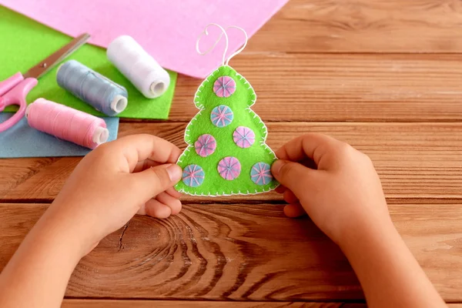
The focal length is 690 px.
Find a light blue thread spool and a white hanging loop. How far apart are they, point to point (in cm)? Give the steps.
Light blue thread spool: at (92, 88), depth: about 50.3 cm
White hanging loop: at (218, 40), depth: about 46.7 cm
Offset in the image plane: about 9.7 cm
Depth offset = 50.3 - 46.7 = 3.6 cm
Straight-line distance = sqrt(offset in the image plane^2 + depth offset^2) = sqrt(9.7^2 + 3.6^2) = 10.3 cm
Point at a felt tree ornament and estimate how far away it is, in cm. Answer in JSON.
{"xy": [226, 140], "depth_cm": 44.1}
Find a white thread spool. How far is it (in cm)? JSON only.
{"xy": [138, 66], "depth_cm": 51.3}
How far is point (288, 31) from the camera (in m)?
0.562
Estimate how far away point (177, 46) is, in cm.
56.0
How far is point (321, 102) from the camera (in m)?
0.509
